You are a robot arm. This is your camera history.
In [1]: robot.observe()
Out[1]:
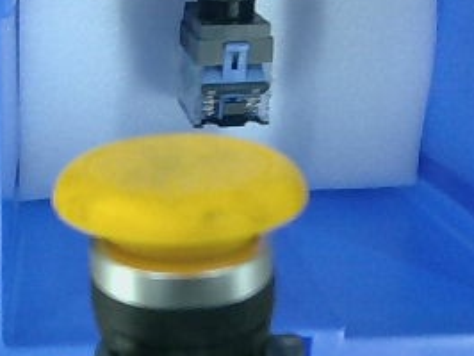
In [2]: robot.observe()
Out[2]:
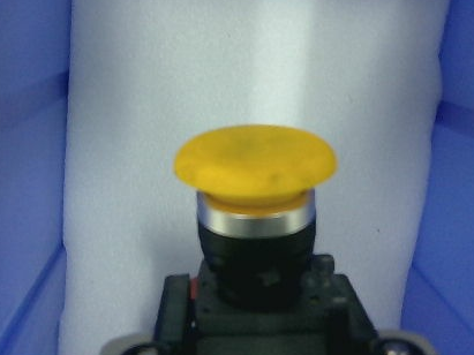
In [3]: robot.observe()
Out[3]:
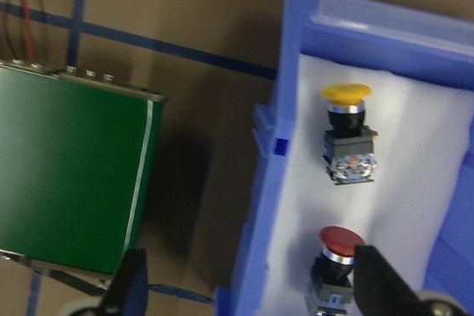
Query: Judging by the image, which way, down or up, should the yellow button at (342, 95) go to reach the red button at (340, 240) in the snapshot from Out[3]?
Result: down
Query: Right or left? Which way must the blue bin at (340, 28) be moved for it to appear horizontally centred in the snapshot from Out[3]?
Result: left
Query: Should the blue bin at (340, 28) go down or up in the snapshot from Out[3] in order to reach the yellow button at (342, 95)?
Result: down
